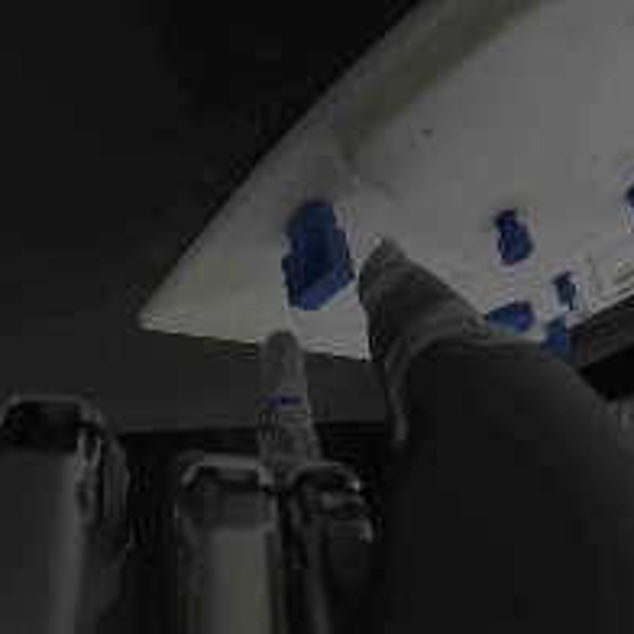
### Report the depth value at pixel 541,53.
A. 95mm
B. 170mm
C. 53mm
D. 30mm
A

### At what distance from the camera does pixel 402,82 appear?
A. 106mm
B. 233mm
C. 157mm
A

### What's the camera depth reading for pixel 347,376?
A. 60mm
B. 107mm
C. 337mm
D. 190mm
C

### Which of these two is further from the camera: pixel 629,156, pixel 603,218?
A. pixel 603,218
B. pixel 629,156
A

### Pick the nearer of pixel 480,121 and pixel 114,289.
A. pixel 480,121
B. pixel 114,289
A

### How far is it from pixel 114,289 over to pixel 629,156?
A. 300mm
B. 435mm
C. 632mm
D. 207mm
D

